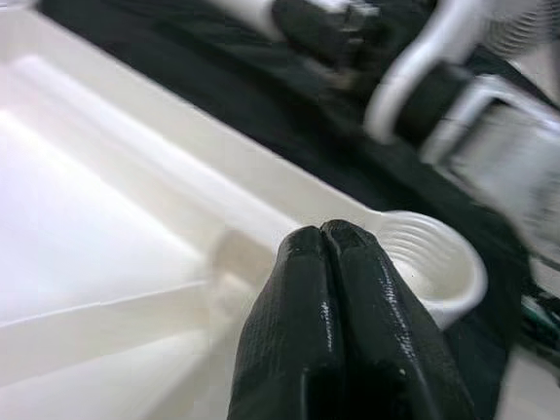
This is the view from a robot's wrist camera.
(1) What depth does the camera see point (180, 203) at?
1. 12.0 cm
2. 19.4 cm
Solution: 2.
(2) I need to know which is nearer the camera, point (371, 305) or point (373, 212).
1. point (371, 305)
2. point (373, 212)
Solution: 1.
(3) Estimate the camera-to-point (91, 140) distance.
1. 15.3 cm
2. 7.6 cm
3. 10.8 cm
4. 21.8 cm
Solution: 4.
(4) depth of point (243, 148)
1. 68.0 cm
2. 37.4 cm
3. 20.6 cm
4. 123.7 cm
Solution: 3.
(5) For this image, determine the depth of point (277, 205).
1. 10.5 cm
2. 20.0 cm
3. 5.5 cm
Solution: 2.
